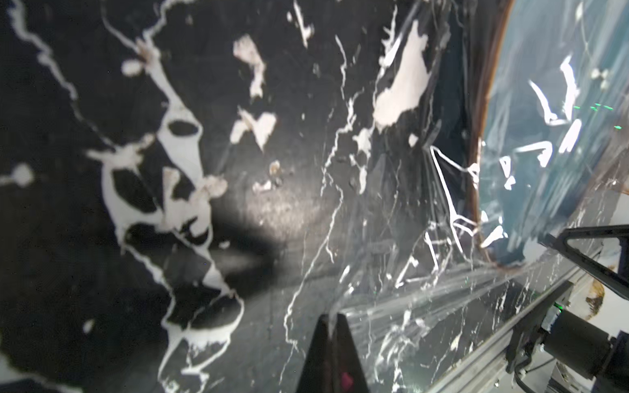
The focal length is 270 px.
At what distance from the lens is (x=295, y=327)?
125 mm

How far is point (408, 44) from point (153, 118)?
9.5cm

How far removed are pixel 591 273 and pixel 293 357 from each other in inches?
11.17

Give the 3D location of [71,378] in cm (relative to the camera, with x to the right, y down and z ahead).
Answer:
(-6.7, 4.7, 8.5)

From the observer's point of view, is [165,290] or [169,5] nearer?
[169,5]

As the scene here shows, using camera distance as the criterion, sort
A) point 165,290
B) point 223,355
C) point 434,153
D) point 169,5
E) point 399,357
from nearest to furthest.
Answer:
point 169,5
point 165,290
point 223,355
point 434,153
point 399,357

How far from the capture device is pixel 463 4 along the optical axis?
4.43 inches

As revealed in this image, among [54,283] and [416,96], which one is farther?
[416,96]

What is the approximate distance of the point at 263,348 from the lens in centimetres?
11.9

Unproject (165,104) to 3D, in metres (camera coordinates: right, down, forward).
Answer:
(-0.039, -0.023, 0.072)

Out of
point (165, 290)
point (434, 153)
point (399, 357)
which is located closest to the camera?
point (165, 290)

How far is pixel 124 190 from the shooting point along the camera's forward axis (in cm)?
7.5

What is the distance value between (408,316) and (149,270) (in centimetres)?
14.9

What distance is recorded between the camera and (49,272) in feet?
0.241

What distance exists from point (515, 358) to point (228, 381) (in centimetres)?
38.5

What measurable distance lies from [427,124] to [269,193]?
0.083m

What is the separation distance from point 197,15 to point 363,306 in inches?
5.37

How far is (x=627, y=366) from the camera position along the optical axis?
295mm

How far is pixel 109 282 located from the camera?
0.265 feet

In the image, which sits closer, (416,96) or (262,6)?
(262,6)

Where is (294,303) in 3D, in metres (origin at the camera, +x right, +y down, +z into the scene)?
(-0.008, 0.042, 0.120)

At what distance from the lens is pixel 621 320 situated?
522 mm

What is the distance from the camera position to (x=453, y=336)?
228 mm
